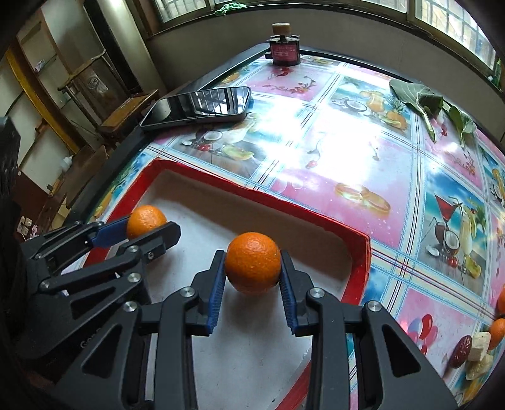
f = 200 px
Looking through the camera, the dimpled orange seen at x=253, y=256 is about 3.9 inches away.
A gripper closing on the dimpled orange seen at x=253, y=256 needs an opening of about 1.2 inches.
